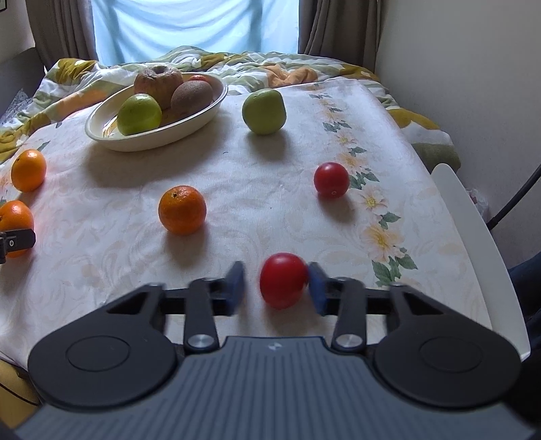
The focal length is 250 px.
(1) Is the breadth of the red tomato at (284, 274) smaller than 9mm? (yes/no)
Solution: No.
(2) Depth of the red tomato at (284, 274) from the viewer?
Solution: 122mm.
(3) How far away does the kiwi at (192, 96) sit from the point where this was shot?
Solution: 260mm.
